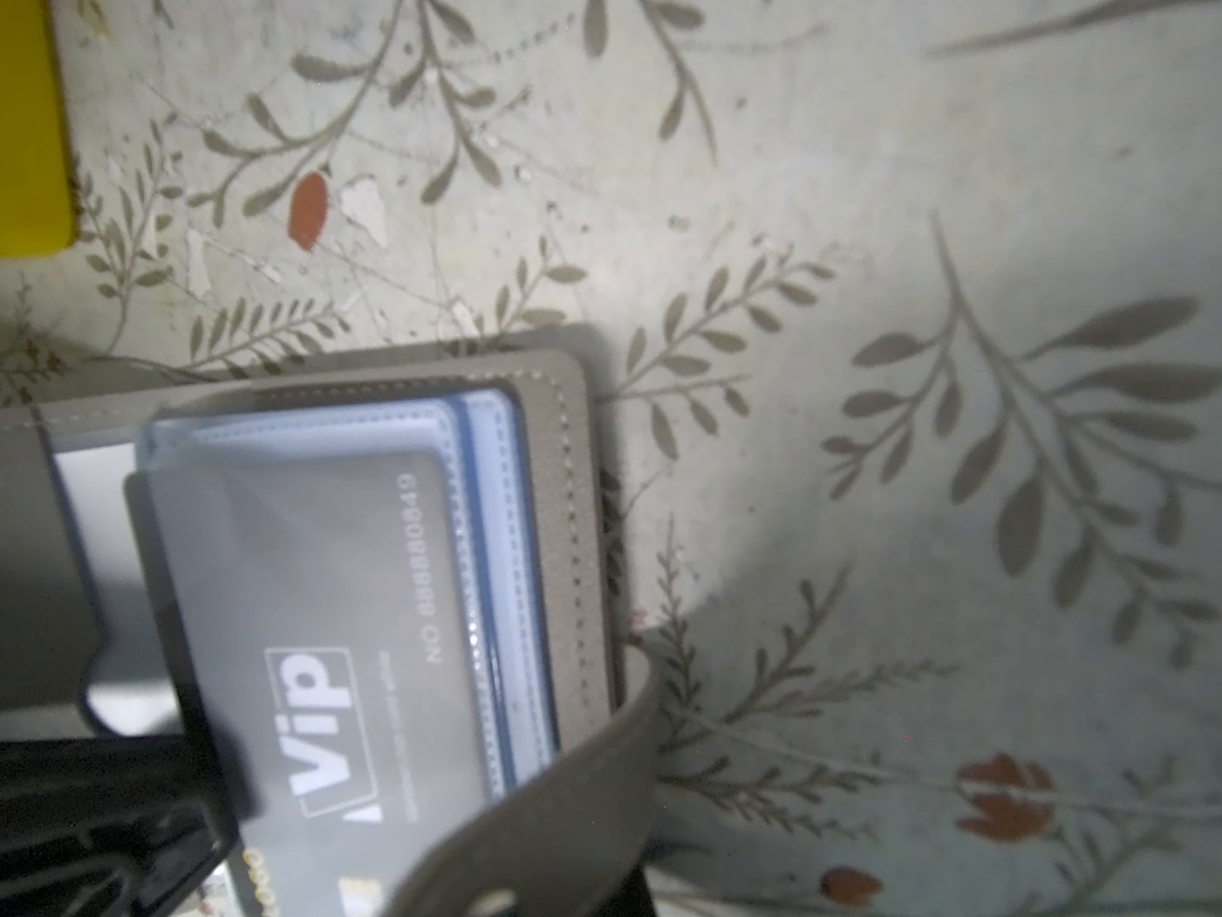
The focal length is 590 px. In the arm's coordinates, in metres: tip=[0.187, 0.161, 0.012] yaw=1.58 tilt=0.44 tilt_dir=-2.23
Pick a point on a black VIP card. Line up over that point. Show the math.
Black VIP card: pixel (305, 549)
Where the gripper would land: (597, 817)
Offset right in the picture: about -0.042 m
Offset up in the picture: about 0.044 m
Picture right, in the arm's axes = (cos(yaw), sin(yaw)) = (cos(1.58), sin(1.58)) = (-0.009, 1.000)
Picture up, in the arm's axes = (-sin(yaw), cos(yaw)) = (-1.000, -0.009)
Move = offset right * picture right + offset up * picture up = -0.042 * (-0.009, 1.000) + 0.044 * (-1.000, -0.009) = (-0.044, -0.042) m
Goal = tip + move = (0.187, 0.161) + (-0.044, -0.042) = (0.143, 0.119) m
Length of the move = sqrt((-0.044)^2 + (-0.042)^2) = 0.061 m
Lined up before the move (within 0.02 m)? 0.061 >= 0.02, so no
